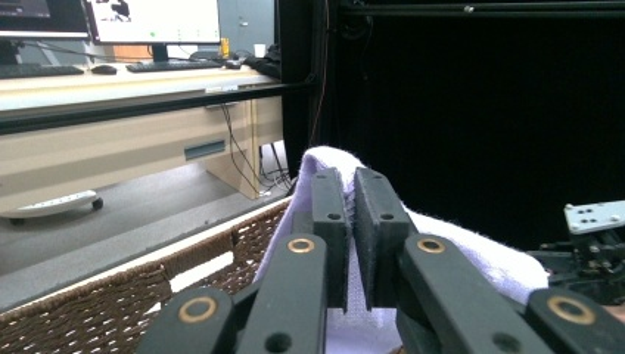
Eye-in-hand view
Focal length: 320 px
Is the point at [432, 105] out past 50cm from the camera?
Yes
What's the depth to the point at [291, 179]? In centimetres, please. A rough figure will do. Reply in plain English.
The range from the camera to the point at [291, 179] is 191cm.
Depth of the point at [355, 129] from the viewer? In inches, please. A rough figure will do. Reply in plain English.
The point at [355, 129] is at a depth of 65in.
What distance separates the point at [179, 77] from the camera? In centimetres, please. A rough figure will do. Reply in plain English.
The camera sees the point at [179, 77] at a depth of 142cm.
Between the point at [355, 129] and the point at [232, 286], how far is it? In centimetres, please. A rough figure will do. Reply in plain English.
The distance from the point at [232, 286] to the point at [355, 129] is 135cm.
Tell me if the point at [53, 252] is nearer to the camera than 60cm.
No
